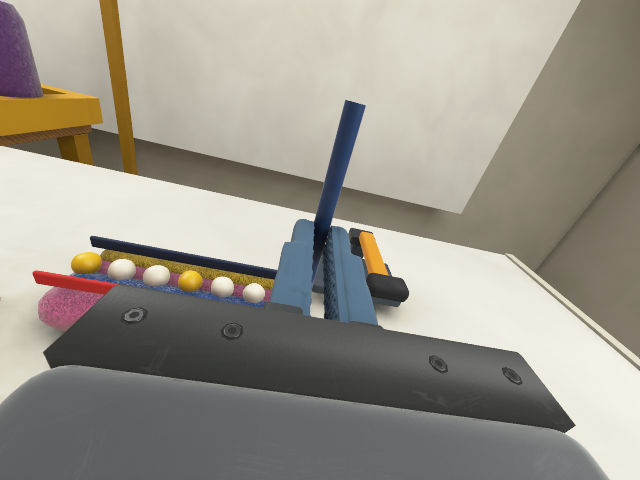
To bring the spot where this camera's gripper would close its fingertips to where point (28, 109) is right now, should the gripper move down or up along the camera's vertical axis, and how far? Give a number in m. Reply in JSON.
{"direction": "up", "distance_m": 0.418}

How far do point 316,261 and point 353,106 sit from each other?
0.087 metres

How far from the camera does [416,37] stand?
126.1 cm

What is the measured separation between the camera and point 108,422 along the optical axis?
38 mm

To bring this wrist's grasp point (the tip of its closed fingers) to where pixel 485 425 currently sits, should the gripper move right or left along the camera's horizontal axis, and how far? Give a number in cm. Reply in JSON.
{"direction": "right", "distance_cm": 3.5}

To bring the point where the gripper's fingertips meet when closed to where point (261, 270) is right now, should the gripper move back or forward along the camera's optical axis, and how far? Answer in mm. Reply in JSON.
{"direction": "forward", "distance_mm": 221}

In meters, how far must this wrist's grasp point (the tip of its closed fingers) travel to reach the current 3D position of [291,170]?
1.509

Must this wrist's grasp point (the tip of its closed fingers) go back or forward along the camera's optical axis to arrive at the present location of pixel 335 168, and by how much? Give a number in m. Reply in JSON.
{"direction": "back", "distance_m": 0.025}

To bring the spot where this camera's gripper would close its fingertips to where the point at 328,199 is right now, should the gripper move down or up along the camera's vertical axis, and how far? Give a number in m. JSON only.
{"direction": "up", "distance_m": 0.020}

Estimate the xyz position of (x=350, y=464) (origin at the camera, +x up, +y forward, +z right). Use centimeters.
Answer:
(-3.6, 4.0, 0.5)

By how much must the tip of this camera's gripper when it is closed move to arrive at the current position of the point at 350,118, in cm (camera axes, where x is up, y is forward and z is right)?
(5.4, -3.7, 1.5)

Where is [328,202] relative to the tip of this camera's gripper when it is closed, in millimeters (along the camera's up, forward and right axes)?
(19, -16, 5)

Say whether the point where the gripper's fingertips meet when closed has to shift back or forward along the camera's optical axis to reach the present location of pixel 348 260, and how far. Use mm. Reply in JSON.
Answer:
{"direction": "back", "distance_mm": 36}

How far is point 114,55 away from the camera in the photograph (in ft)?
3.782

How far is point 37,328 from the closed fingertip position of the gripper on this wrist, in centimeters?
39.8

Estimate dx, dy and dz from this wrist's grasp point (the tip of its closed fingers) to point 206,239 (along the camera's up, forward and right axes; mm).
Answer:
(-1, 400, -248)

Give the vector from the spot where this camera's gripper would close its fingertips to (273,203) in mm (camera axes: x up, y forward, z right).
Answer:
(279, 1787, -357)

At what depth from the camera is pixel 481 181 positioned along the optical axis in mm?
1864
